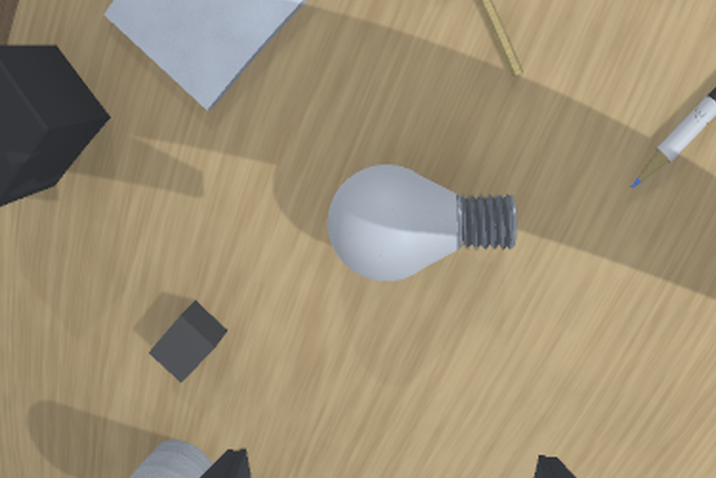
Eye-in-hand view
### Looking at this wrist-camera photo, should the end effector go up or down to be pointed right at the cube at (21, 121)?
up

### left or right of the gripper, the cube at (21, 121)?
left

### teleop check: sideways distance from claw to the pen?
right by 5.9 in

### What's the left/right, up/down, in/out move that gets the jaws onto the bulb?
right by 0.2 in, then up by 1.3 in, then forward by 4.3 in

